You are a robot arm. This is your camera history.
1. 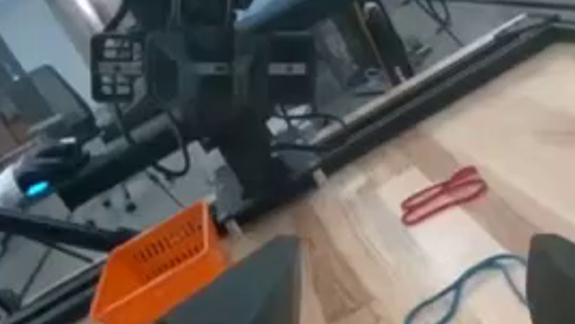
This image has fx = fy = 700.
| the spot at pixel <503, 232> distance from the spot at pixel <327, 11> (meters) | 0.896 |
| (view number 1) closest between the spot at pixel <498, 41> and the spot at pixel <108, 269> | spot at pixel <108, 269> |
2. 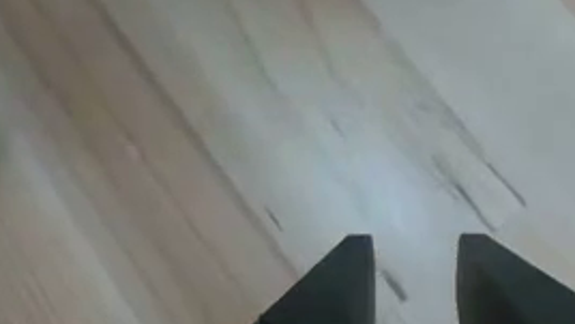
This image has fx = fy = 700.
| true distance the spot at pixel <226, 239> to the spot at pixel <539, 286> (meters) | 0.090 |
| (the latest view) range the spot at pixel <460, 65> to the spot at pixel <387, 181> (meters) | 0.036 |
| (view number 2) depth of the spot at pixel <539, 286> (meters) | 0.084 |
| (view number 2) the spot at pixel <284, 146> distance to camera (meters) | 0.168 |
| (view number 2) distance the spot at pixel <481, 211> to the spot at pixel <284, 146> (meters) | 0.049 |
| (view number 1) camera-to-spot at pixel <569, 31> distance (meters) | 0.727 |
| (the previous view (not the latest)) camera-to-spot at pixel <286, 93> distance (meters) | 0.612 |
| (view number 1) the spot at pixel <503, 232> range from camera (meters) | 0.475 |
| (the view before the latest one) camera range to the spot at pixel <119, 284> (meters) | 0.679 |
